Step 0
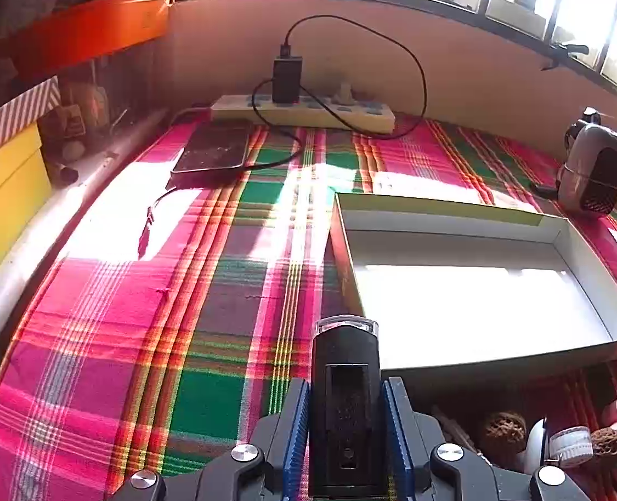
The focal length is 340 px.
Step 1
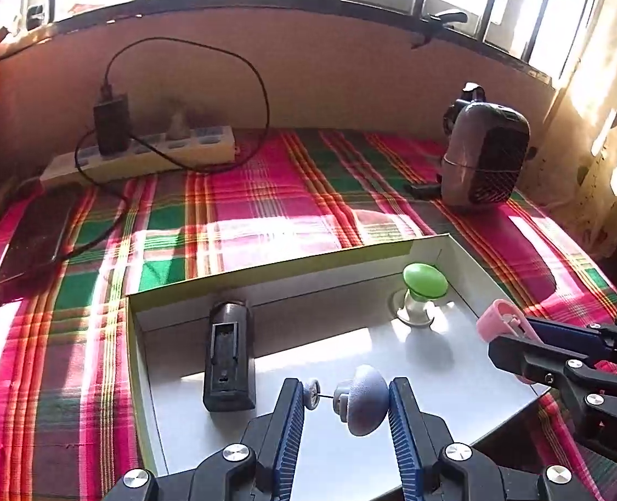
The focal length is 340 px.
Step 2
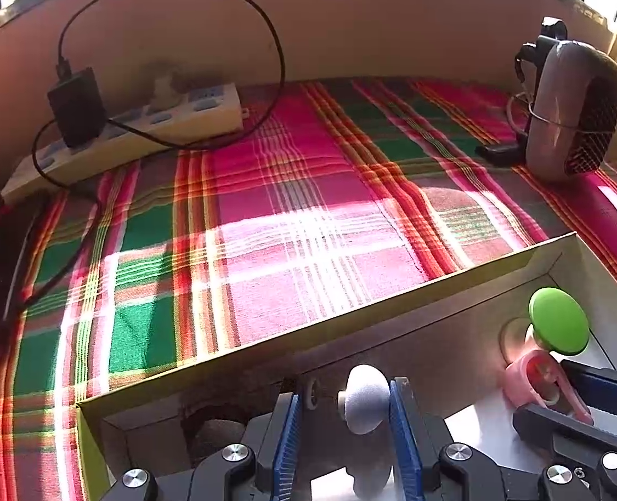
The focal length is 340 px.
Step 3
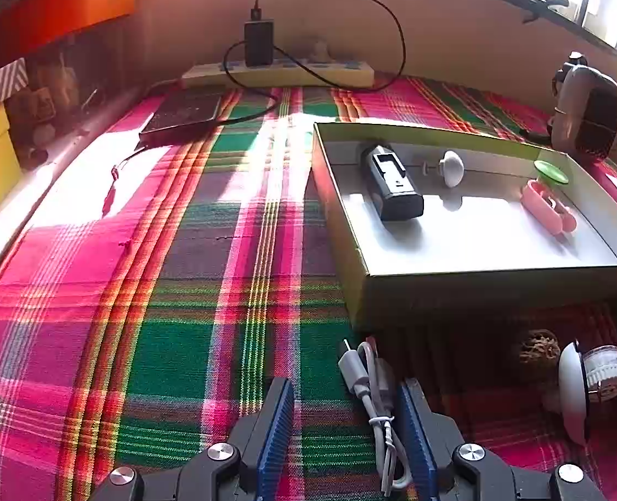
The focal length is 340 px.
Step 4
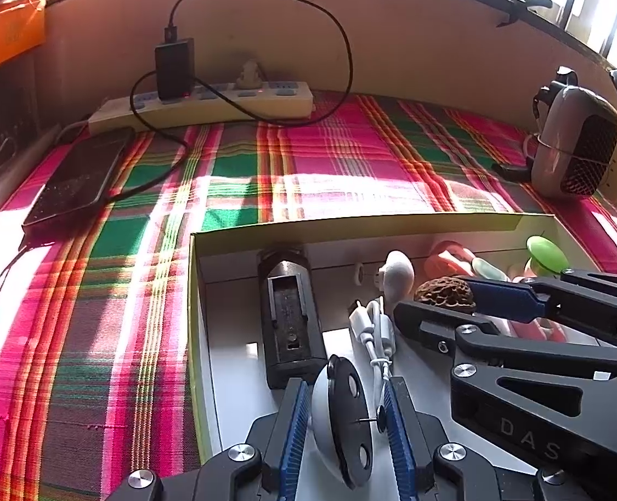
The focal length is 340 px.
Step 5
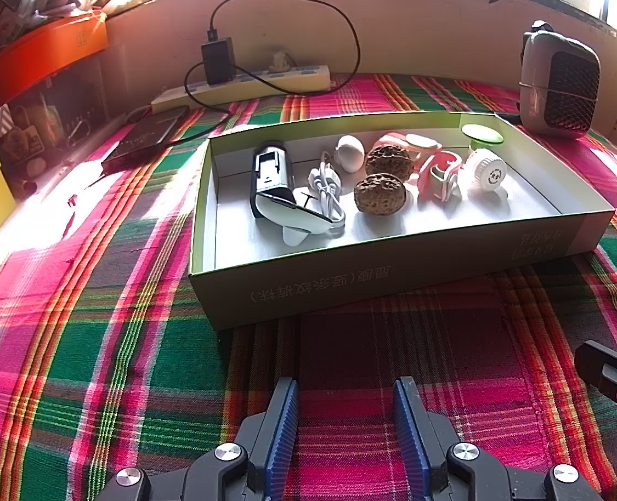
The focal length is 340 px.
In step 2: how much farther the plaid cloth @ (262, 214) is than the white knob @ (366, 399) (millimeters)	102
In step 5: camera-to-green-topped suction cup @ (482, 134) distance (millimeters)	228
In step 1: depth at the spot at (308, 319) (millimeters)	222
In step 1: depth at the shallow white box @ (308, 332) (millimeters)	214
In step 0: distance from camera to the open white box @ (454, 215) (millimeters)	269
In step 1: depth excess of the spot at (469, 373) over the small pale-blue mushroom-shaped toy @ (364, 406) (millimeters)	96
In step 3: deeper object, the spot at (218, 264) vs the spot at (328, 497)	spot at (218, 264)
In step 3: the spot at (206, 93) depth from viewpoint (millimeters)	367
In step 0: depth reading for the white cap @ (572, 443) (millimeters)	119
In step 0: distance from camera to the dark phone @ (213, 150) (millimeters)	353
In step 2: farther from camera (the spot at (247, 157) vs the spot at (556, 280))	spot at (247, 157)
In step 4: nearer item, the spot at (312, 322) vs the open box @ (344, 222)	spot at (312, 322)
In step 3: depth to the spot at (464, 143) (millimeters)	241
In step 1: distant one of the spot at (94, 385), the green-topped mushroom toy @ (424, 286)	green-topped mushroom toy @ (424, 286)
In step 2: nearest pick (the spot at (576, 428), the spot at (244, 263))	spot at (576, 428)
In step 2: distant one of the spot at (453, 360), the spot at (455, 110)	spot at (455, 110)
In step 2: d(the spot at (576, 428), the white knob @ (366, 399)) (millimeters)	80
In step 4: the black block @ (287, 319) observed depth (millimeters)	139
